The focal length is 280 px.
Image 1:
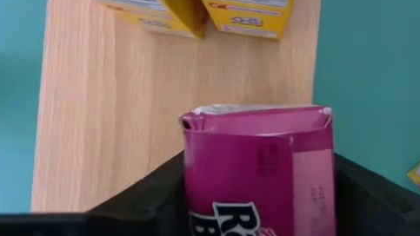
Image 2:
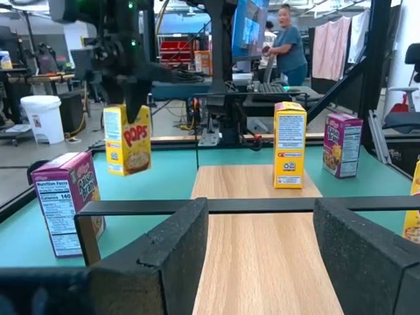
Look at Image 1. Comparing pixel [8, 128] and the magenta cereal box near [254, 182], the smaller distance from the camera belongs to the magenta cereal box near [254, 182].
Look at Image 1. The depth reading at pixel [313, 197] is 6.8 cm.
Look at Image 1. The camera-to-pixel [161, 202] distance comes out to 6.4 cm.
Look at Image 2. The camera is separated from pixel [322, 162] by 65.6 cm.
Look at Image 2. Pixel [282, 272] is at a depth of 27.1 cm.
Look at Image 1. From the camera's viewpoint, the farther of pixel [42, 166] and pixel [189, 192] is pixel [42, 166].
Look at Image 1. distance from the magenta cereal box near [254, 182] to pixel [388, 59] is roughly 22.4 cm
